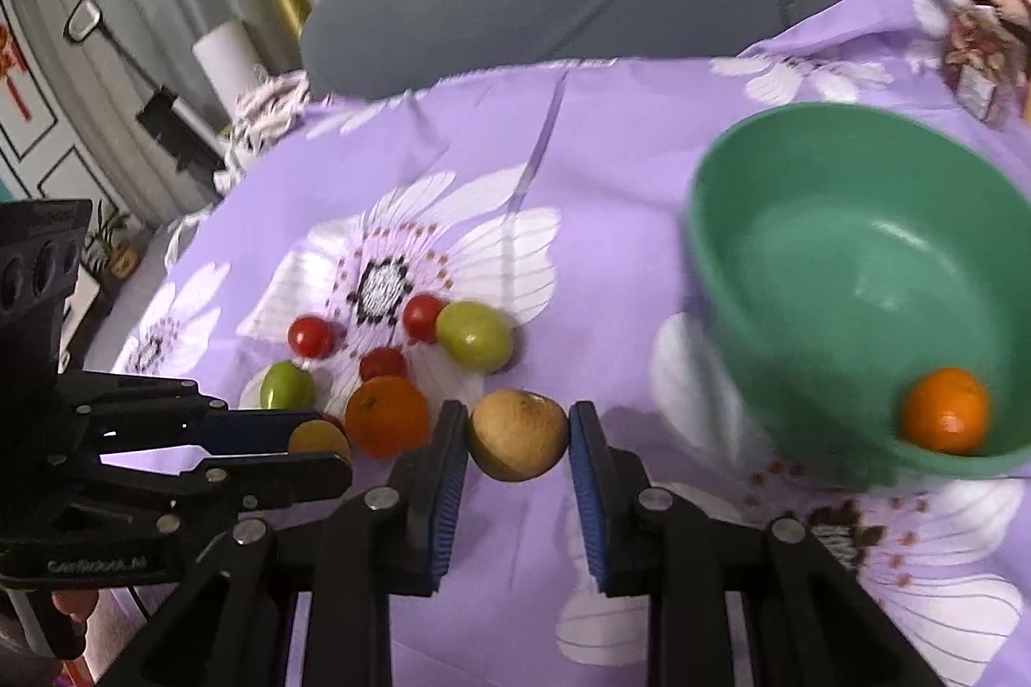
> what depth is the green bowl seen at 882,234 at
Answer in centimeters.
roughly 20.0 cm
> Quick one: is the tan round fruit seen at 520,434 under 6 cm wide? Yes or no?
yes
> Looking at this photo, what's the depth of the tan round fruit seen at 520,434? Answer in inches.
roughly 4.2 in
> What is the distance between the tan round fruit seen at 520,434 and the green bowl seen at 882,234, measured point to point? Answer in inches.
roughly 9.7 in
